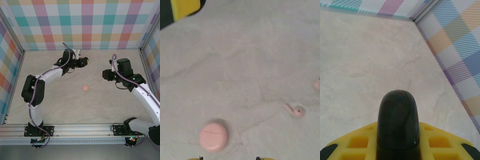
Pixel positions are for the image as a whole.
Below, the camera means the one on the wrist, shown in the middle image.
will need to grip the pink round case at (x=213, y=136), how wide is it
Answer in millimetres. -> 47 mm
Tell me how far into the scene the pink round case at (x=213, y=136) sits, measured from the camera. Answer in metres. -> 0.339 m
